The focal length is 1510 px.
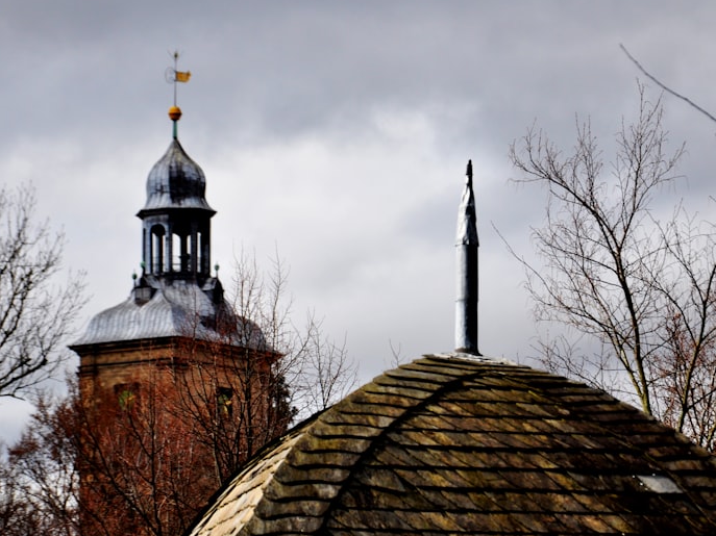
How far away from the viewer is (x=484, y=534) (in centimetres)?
946

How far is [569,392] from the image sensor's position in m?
11.2

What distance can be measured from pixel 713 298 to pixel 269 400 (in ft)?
26.8

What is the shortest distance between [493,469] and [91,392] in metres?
46.6

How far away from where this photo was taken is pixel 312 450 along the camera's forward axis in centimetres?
984

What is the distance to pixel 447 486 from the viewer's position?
32.0 ft

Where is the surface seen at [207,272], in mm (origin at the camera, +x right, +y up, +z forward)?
(-6357, -178, 64110)

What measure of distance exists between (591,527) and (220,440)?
620 inches

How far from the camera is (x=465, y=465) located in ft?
32.8

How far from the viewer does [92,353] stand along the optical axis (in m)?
61.7

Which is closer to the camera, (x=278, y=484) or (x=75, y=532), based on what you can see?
(x=278, y=484)

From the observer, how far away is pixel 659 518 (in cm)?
999

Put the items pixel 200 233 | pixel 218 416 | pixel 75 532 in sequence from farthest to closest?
1. pixel 200 233
2. pixel 75 532
3. pixel 218 416

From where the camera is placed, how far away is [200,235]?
6223 centimetres

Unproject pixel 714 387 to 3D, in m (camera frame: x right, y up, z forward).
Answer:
(4.61, -1.55, 19.57)

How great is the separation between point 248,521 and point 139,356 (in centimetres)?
5092

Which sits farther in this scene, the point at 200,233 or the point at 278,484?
the point at 200,233

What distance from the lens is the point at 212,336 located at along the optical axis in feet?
127

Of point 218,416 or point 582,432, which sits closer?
point 582,432

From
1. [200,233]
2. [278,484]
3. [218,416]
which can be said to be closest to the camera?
[278,484]

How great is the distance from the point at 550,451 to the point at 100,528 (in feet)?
64.2

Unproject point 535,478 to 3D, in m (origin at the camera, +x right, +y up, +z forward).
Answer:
(1.17, -1.39, 10.02)

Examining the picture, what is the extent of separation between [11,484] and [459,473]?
2337 cm
